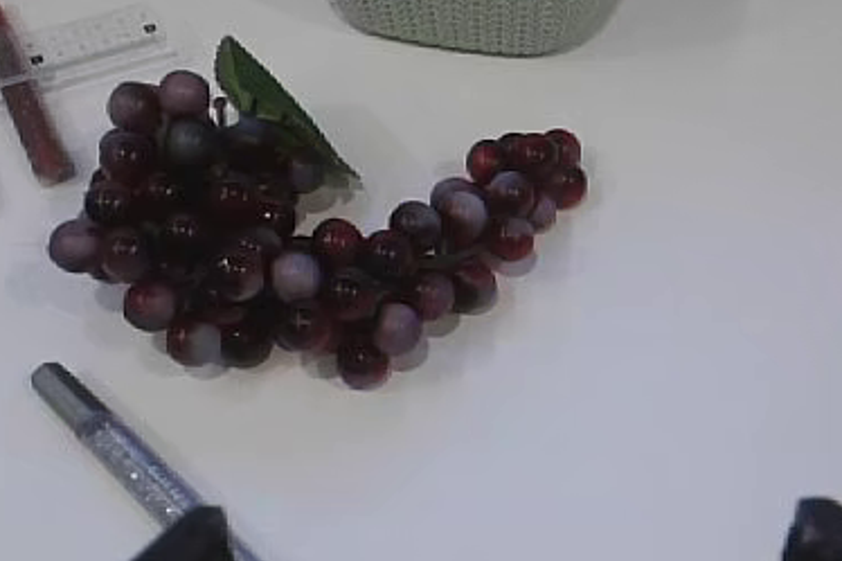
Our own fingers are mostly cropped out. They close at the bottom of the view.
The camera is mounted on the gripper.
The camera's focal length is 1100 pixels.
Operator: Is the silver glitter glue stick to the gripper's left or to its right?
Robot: left
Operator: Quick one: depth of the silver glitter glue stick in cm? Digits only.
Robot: 36.3
